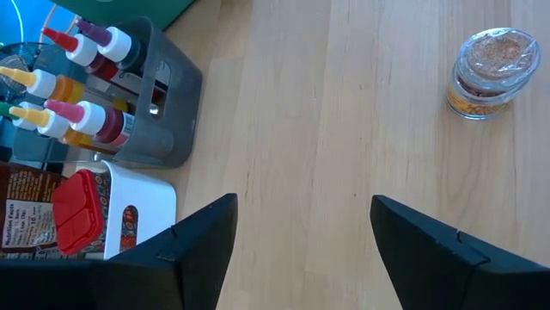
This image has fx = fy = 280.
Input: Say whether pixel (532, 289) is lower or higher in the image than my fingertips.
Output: lower
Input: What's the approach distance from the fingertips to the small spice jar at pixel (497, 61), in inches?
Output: 2.8 inches
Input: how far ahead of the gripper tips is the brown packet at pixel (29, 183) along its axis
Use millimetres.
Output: 132 millimetres
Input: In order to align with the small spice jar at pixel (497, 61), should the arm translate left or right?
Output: right
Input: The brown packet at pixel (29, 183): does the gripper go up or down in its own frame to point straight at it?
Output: down
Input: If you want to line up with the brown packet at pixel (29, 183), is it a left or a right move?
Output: left
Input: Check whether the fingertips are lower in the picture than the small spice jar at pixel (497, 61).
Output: yes
